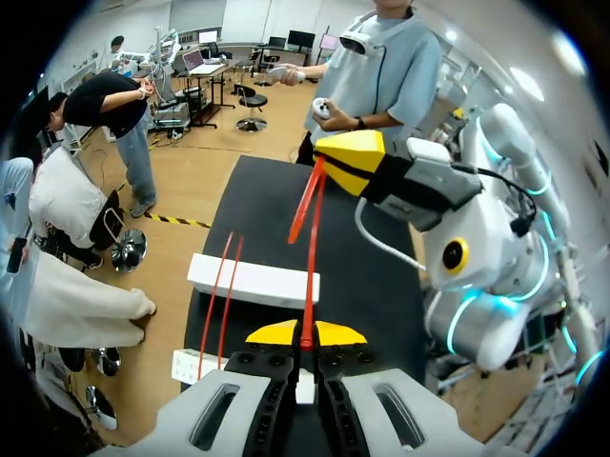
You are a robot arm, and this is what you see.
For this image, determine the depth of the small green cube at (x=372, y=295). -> No small green cube in view, so I can't say.
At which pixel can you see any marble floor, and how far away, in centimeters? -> This photo doesn't show any marble floor.
Where in the image do you see a white box, and how far from the camera (in centimeters)? -> (x=253, y=281), 38.9 cm
What distance is the point at (x=195, y=133) from the camera at? -> Close to 186.3 cm.
